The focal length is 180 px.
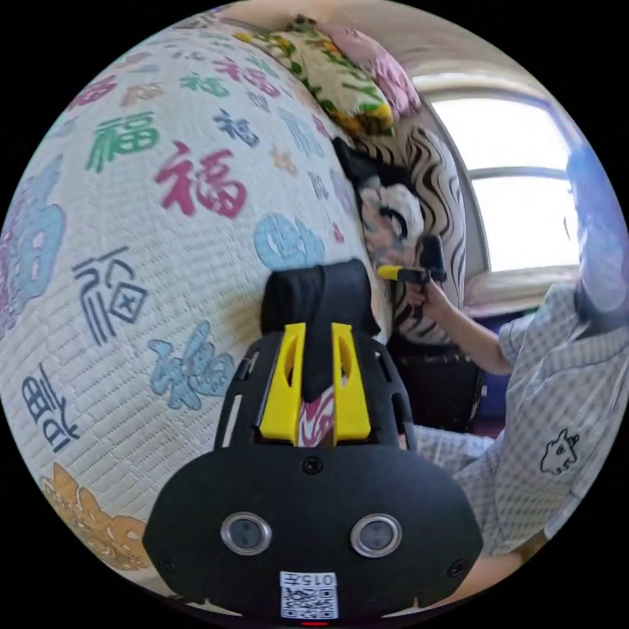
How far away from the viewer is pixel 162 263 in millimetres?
135

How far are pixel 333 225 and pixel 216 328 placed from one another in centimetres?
34.9

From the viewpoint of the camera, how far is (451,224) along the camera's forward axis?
56.1 centimetres

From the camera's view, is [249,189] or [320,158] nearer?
[249,189]

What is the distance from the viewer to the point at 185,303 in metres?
0.157

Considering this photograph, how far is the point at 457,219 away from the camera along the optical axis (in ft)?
1.872

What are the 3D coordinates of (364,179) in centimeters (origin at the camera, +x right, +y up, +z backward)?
(17.0, 51.1, -53.2)

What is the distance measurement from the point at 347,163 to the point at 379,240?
0.973ft

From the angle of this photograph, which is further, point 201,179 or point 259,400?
point 201,179

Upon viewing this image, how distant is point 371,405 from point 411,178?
937mm

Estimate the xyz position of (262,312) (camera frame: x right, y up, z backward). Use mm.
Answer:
(-70, 12, -229)

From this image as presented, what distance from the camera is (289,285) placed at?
20.7cm

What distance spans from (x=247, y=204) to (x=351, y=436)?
27.9 centimetres

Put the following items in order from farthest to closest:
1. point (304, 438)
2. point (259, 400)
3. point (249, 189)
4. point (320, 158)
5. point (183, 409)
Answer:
point (320, 158) > point (304, 438) > point (249, 189) > point (183, 409) > point (259, 400)

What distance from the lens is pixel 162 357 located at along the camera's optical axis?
0.135 metres

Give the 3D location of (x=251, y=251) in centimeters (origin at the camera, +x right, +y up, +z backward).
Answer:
(-8.6, 9.2, -22.1)

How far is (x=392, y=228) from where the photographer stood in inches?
21.52

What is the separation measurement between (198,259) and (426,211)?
782mm

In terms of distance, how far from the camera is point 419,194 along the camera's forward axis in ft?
1.915

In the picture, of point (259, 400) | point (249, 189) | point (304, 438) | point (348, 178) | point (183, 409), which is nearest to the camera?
point (259, 400)

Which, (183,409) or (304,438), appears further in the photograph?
(304,438)

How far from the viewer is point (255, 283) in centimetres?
22.5

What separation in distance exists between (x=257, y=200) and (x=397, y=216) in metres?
0.485
